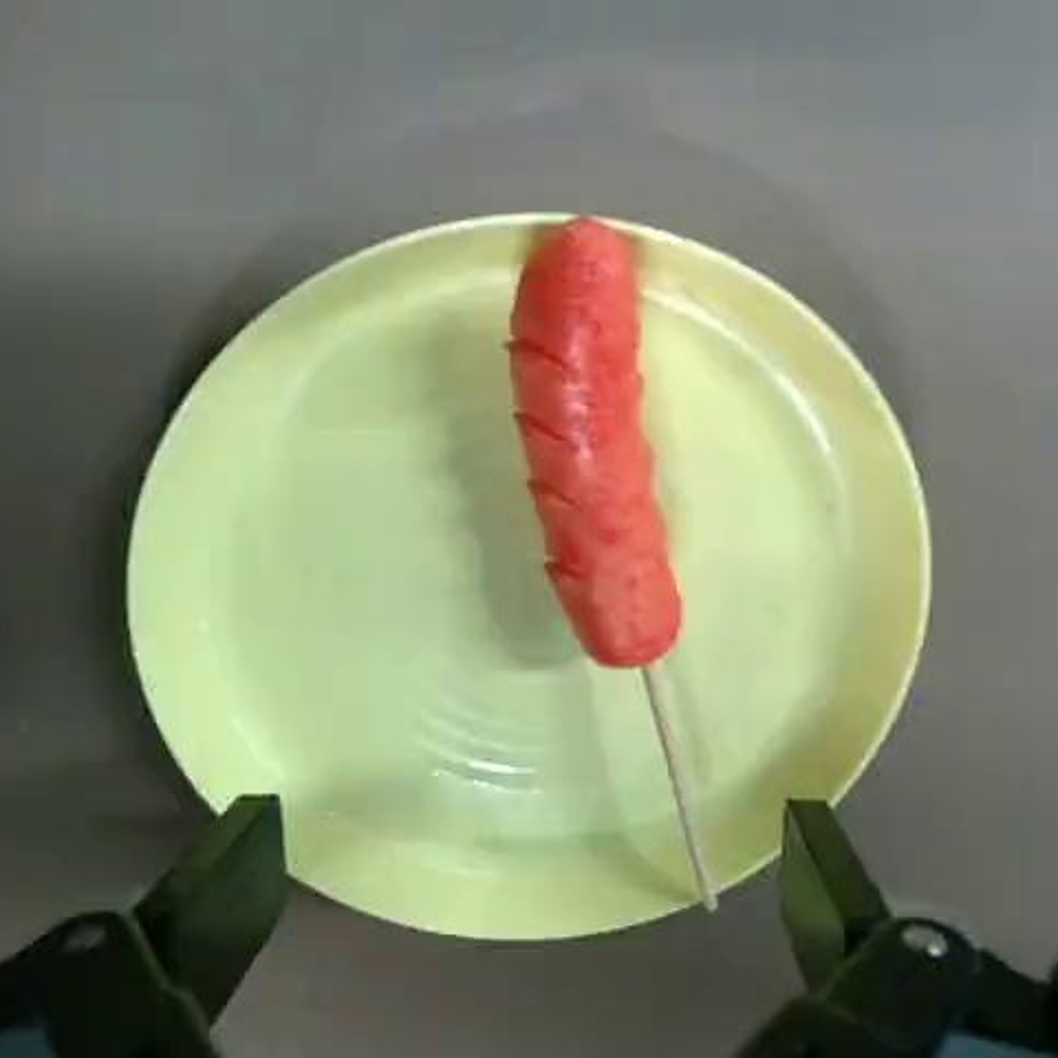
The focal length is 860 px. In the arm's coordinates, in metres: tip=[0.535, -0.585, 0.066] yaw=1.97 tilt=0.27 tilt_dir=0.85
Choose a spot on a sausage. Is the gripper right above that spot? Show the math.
Sausage: at (600, 452)
Going straight down, the gripper lands at: (523, 646)
Error right in the image ≈ 0.017 m
Error up in the image ≈ 0.058 m
Image right, in the arm's axes = (cos(yaw), sin(yaw)) = (cos(1.97), sin(1.97)) = (-0.389, 0.921)
Image up, in the arm's axes = (-sin(yaw), cos(yaw)) = (-0.921, -0.389)
Move = error right * image right + error up * image up = 0.017 * (-0.389, 0.921) + 0.058 * (-0.921, -0.389) = (-0.060, -0.007) m
Target = tip + move = (0.535, -0.585) + (-0.060, -0.007) = (0.475, -0.592) m
Length of the move = sqrt((-0.060)^2 + (-0.007)^2) = 0.060 m
Lined up (within 0.02 m)? 0.060 >= 0.02, so no
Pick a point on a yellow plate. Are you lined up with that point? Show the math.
Yellow plate: at (371, 730)
Going straight down, the gripper lands at: (523, 646)
Error right in the image ≈ -0.040 m
Error up in the image ≈ -0.020 m
Image right, in the arm's axes = (cos(yaw), sin(yaw)) = (cos(1.97), sin(1.97)) = (-0.389, 0.921)
Image up, in the arm's axes = (-sin(yaw), cos(yaw)) = (-0.921, -0.389)
Move = error right * image right + error up * image up = -0.040 * (-0.389, 0.921) + (-0.020) * (-0.921, -0.389) = (0.034, -0.029) m
Target = tip + move = (0.535, -0.585) + (0.034, -0.029) = (0.569, -0.614) m
Length of the move = sqrt(0.034^2 + (-0.029)^2) = 0.045 m
Lined up (within 0.02 m)? 0.045 >= 0.02, so no
